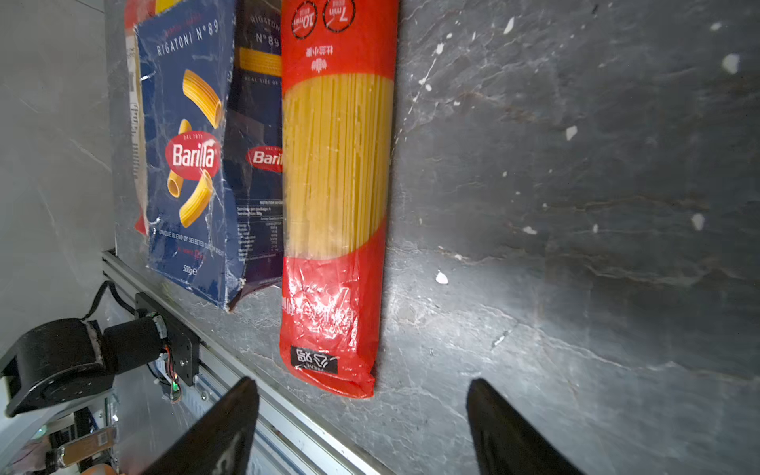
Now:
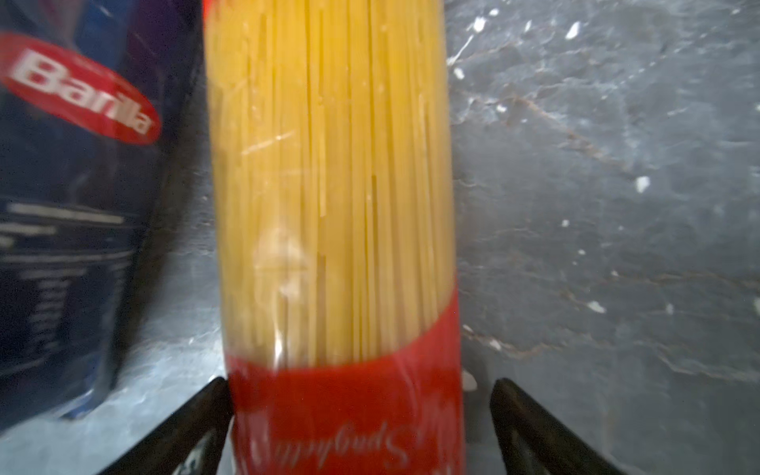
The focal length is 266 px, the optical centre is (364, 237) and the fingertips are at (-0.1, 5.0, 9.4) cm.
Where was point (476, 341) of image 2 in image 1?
[446, 255]
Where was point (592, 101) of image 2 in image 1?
[526, 77]
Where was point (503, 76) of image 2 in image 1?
[456, 80]
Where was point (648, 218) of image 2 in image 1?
[576, 159]
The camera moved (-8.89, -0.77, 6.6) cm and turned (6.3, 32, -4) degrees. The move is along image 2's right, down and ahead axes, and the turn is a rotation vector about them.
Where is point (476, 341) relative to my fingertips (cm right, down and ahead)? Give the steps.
Match in image 1: (446, 255)
Lens distortion: small
Corrected for the turn = (446, 255) rotated by (-6.3, -32, 4) degrees = (291, 286)
Shift in x = 291 − 476 = -185 px
Pixels from centre = 291 − 364 = -73 px
Depth = (focal length × move right − pixels from centre × move ahead) ÷ shift = (266 × (-8.89) − (-73) × 6.6) ÷ (-185) = (-2364.74 − (-481.8)) ÷ (-185) = -1882.94 ÷ (-185) = 10.2 cm
Right of the camera ≈ 4.3 cm
Down from the camera ≈ 3.8 cm
Offset = (right, down, depth) − fingertips = (4.3, 3.8, 10.2) − (-0.1, 5.0, 9.4) = (4.4, -1.2, 0.8) cm
Would the fingertips close on that exact spot? maybe
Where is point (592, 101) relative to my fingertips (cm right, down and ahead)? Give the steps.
Match in image 1: (526, 77)
Lens distortion: small
Corrected for the turn = (526, 77) rotated by (-6.3, -32, 4) degrees = (365, 139)
Shift in x = 365 − 592 = -227 px
Pixels from centre = 365 − 364 = 1 px
Depth = (focal length × move right − pixels from centre × move ahead) ÷ shift = (266 × (-8.89) − 1 × 6.6) ÷ (-227) = (-2364.74 − 6.6) ÷ (-227) = -2371.34 ÷ (-227) = 10.4 cm
Right of the camera ≈ 9.0 cm
Down from the camera ≈ -5.0 cm
Offset = (right, down, depth) − fingertips = (9.0, -5.0, 10.4) − (-0.1, 5.0, 9.4) = (9.1, -10.0, 1.0) cm
Would the fingertips close on that exact spot? no
